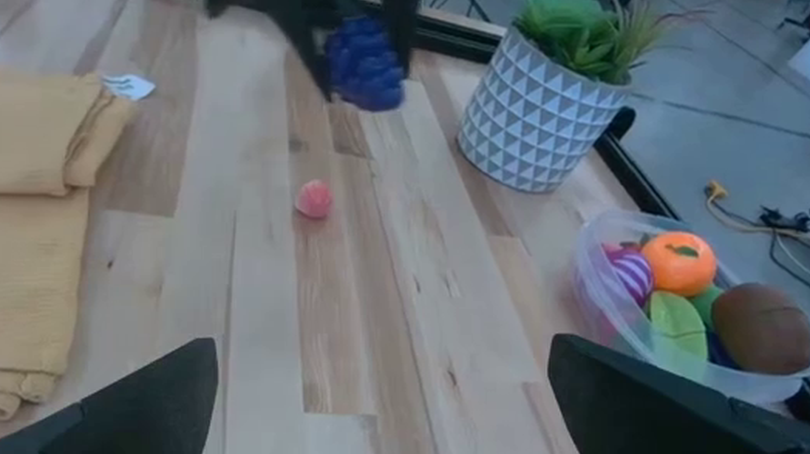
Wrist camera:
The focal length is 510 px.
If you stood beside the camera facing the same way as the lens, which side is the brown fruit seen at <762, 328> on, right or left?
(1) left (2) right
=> (2)
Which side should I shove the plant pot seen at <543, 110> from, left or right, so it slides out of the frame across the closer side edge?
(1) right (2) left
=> (2)
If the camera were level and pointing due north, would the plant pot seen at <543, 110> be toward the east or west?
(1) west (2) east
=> (2)
